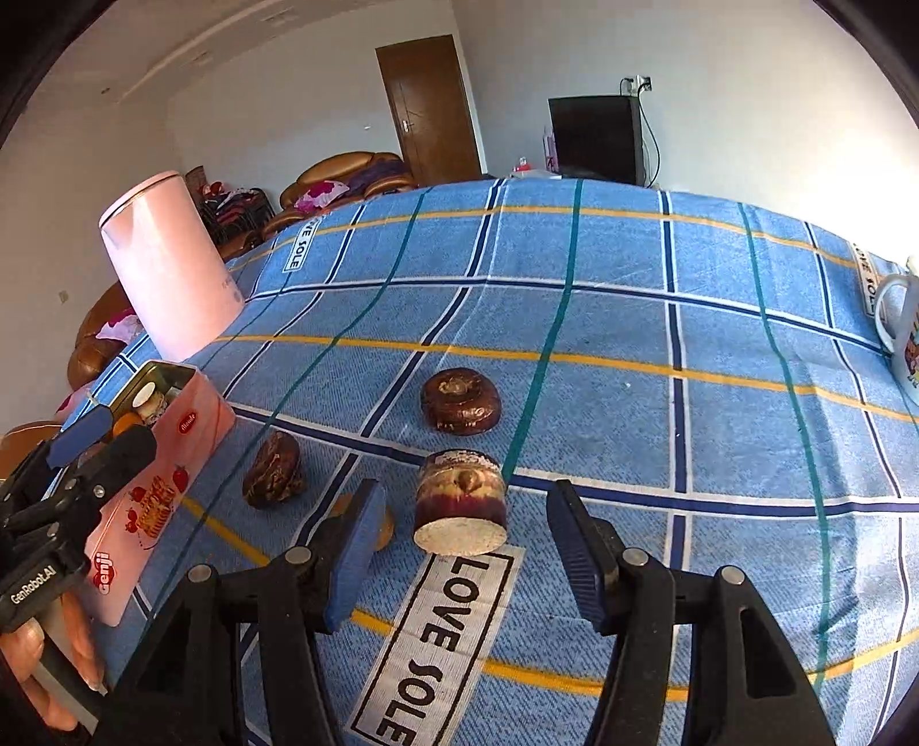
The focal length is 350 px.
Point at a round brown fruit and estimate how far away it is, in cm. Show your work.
Location: (459, 399)
Endpoints: (421, 406), (499, 398)
Size in pixels = sqrt((499 - 421)**2 + (406 - 398)**2) = 78 px
Actual size ~ 3.7 cm
Distance = focal length * actual size / size in pixels = 350 * 3.7 / 78 = 16.6 cm
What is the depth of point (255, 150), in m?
2.77
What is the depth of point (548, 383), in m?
0.18
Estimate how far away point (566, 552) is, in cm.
9.1
